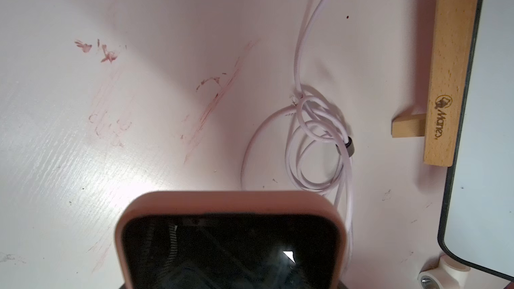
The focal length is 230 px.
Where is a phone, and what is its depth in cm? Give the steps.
Location: (205, 235)
Opposite edges: (124, 277), (338, 277)
Size in pixels = 338 - 124 = 214 px
Real size ≈ 7.7 cm
Depth = focal length × real size / size in pixels = 230 × 7.7 / 214 = 8.3 cm
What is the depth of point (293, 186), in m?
0.242
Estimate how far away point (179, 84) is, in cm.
17.8
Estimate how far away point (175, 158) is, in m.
0.198
